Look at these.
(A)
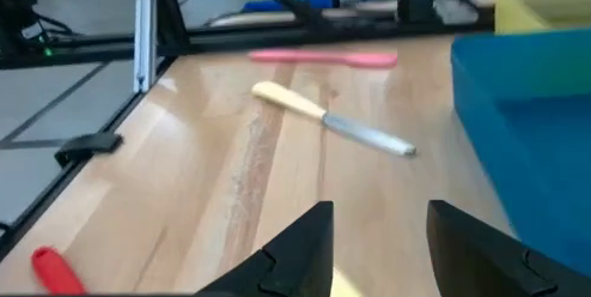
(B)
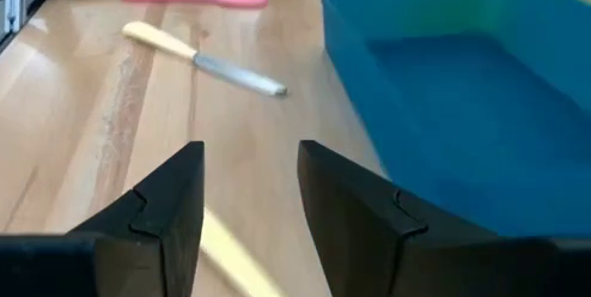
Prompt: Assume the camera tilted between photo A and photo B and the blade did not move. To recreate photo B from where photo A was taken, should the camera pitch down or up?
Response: Down

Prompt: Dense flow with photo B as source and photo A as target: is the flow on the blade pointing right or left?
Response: Right

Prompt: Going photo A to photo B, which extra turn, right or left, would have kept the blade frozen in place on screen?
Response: Left

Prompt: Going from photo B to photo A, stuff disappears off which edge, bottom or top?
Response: Bottom

